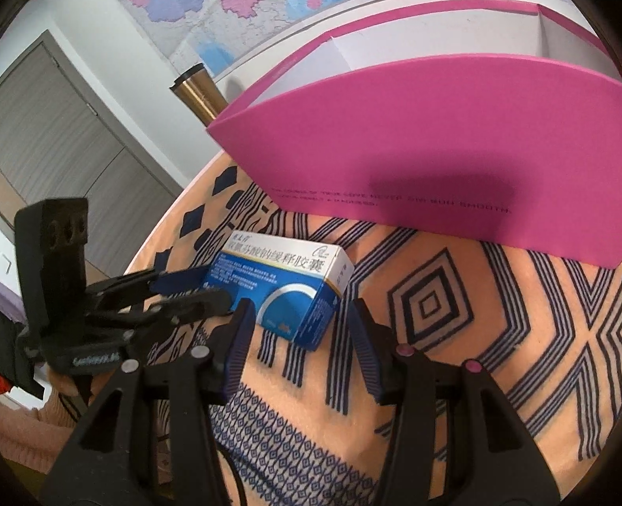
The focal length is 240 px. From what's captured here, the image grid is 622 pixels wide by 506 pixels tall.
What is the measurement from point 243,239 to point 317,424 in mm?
140

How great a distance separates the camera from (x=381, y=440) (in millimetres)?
87

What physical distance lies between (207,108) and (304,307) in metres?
0.450

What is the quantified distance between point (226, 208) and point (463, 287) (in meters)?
0.275

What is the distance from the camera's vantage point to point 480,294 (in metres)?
0.104

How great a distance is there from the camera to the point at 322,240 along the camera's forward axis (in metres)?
0.182

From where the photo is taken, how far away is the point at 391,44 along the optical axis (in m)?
0.205

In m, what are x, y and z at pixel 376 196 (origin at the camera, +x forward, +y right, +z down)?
(0.138, 0.039, -0.033)

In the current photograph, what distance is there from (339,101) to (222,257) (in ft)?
0.476

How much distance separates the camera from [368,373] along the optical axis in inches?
3.20

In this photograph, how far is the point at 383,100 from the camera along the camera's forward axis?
77 mm

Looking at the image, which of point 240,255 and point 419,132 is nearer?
point 419,132

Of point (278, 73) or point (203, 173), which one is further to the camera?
point (203, 173)

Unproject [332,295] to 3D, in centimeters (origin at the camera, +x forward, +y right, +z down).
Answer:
(13.6, 1.2, 2.4)

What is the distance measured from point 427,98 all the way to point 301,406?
0.155 meters

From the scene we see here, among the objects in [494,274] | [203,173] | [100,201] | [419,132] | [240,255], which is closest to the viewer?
[419,132]

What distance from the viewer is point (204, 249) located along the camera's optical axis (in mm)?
261

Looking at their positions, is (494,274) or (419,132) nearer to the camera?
(419,132)

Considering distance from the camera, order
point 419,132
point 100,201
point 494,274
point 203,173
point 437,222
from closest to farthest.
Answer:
point 419,132
point 494,274
point 437,222
point 203,173
point 100,201

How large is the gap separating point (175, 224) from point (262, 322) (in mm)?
316

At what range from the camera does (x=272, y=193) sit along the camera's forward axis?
20.7cm

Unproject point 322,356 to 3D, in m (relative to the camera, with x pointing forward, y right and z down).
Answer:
(0.130, 0.007, 0.059)

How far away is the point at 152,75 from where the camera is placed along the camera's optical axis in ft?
1.728
